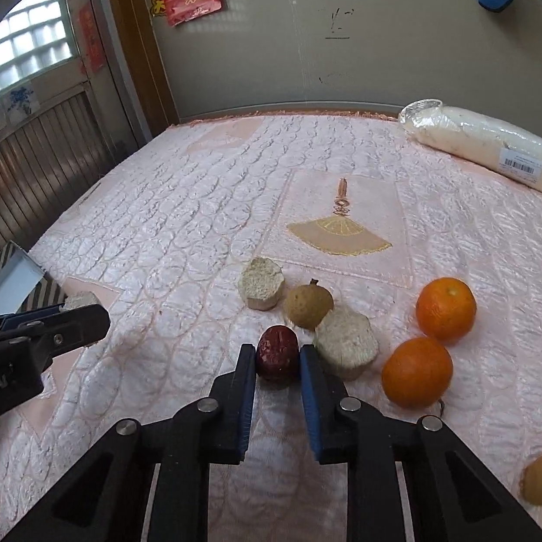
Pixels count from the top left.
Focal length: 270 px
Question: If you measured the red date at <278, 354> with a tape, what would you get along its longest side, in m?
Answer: 0.028 m.

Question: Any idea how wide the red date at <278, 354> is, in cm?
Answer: 1.9 cm.

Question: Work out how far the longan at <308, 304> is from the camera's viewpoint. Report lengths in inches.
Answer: 5.1 in.

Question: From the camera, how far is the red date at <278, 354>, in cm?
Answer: 11.4 cm.

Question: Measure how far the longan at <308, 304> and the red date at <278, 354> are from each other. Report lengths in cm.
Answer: 3.0 cm.

